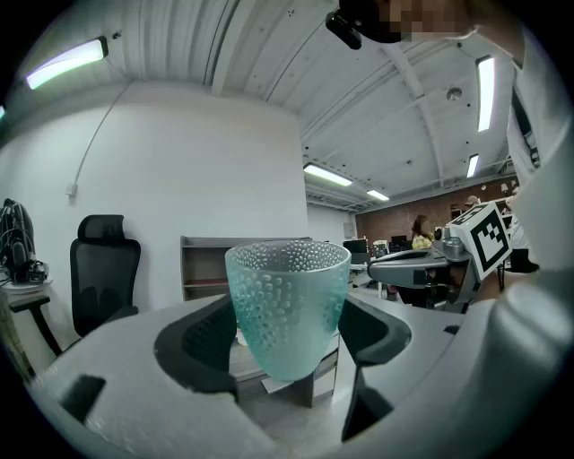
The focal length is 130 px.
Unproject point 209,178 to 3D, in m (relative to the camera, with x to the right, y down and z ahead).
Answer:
(-0.527, -0.335, 0.803)

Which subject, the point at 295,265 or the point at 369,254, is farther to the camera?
the point at 369,254

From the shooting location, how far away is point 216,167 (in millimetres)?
836

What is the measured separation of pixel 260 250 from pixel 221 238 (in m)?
0.805

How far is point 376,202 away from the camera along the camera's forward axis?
4377 millimetres

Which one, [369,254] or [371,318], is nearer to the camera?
[371,318]

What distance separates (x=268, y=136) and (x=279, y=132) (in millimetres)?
161

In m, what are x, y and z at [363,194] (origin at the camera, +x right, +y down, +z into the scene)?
(2.403, -1.077, 3.919)

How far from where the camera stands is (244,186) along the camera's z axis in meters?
0.929

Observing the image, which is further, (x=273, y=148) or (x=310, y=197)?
(x=310, y=197)

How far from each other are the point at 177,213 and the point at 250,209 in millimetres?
478

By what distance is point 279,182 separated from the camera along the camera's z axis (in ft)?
3.571

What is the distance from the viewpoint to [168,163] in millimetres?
662

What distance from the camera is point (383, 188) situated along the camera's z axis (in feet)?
11.328

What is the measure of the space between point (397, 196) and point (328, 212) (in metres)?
2.544

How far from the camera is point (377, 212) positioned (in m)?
4.504

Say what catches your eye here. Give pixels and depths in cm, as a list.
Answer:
- cup (287, 306): 5.2 cm

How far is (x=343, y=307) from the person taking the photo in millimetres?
71
